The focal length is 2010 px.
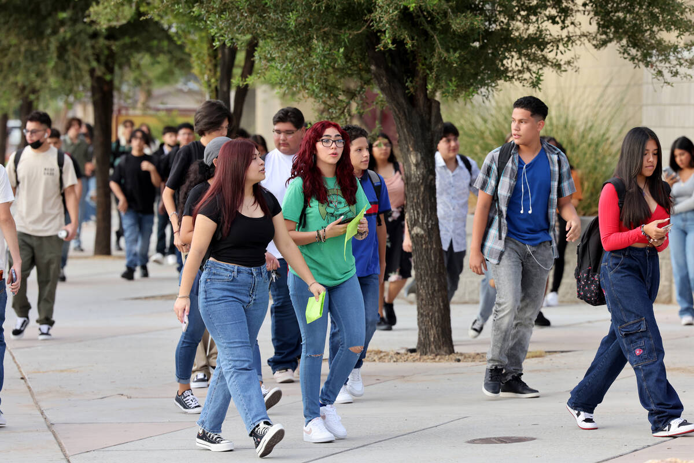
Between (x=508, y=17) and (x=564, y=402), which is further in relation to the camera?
(x=508, y=17)

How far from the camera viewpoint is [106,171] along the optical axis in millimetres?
35000

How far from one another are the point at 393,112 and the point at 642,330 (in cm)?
616

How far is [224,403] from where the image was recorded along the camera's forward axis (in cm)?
1080

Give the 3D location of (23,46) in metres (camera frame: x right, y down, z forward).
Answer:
(-5.15, -2.95, 31.95)

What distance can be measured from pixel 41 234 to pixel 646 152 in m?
9.47

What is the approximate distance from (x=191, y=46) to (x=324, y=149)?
15227 millimetres

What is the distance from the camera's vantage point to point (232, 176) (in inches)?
415

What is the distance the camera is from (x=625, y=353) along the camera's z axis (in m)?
10.9

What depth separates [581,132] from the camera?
84.9ft

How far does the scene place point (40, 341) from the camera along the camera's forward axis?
19234 mm

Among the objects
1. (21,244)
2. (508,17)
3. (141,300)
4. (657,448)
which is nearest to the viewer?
(657,448)

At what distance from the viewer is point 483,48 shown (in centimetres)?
1580

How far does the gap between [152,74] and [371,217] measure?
1861 inches

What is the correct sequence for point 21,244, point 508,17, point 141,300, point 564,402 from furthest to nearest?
point 141,300 → point 21,244 → point 508,17 → point 564,402

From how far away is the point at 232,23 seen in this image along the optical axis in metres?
15.2

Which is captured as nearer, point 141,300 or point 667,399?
point 667,399

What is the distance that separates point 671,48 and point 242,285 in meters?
6.84

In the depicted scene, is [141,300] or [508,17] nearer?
[508,17]

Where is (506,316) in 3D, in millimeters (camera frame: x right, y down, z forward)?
(1034, 551, 12984)

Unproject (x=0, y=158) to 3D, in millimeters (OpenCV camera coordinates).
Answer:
(-10090, -2116, 58562)

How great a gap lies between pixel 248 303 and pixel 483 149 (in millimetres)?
15925

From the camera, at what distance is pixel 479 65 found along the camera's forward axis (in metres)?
15.9
